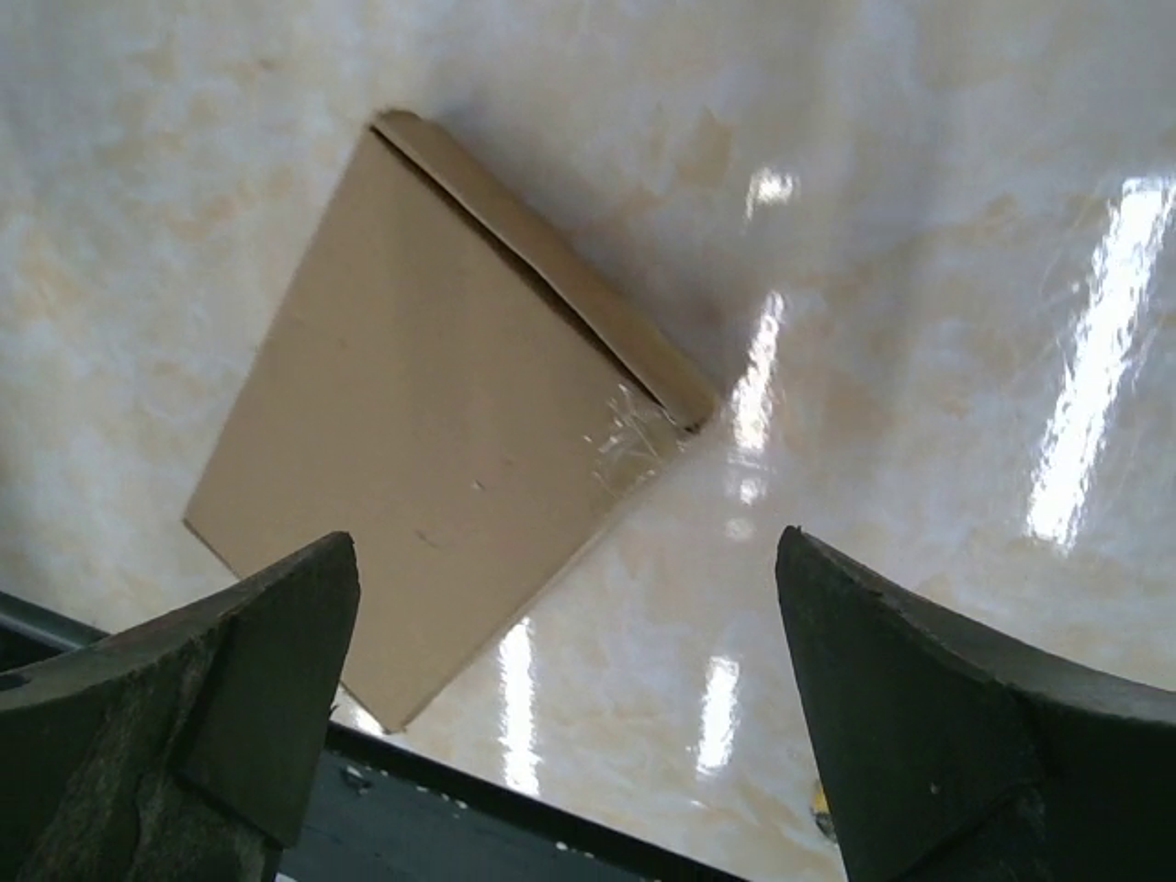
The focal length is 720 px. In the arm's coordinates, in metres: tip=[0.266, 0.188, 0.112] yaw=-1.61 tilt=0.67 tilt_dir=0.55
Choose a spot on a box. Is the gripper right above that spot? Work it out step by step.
Box: at (454, 403)
Spot straight below the gripper: (661, 454)
Error right in the picture ~ -0.068 m
Error up in the picture ~ 0.007 m
Picture right, in the arm's axes = (cos(yaw), sin(yaw)) = (cos(-1.61), sin(-1.61)) = (-0.039, -0.999)
Picture up, in the arm's axes = (-sin(yaw), cos(yaw)) = (0.999, -0.039)
Move = error right * picture right + error up * picture up = -0.068 * (-0.039, -0.999) + 0.007 * (0.999, -0.039) = (0.010, 0.068) m
New position = tip + move = (0.266, 0.188) + (0.010, 0.068) = (0.276, 0.256) m
Distance to move = sqrt(0.010**2 + 0.068**2) = 0.069 m
Lined up (within 0.02 m)? 0.069 >= 0.02, so no
